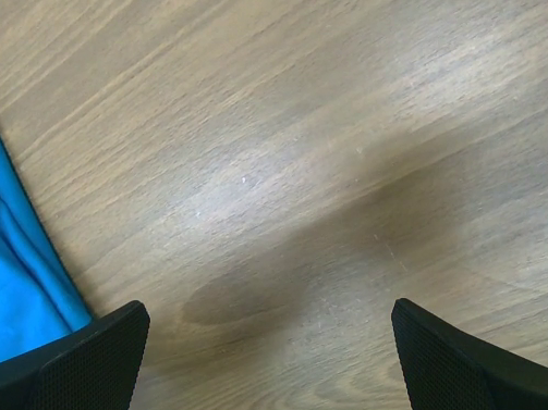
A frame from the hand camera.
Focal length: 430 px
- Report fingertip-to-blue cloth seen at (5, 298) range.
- Approximately 0.200 meters.
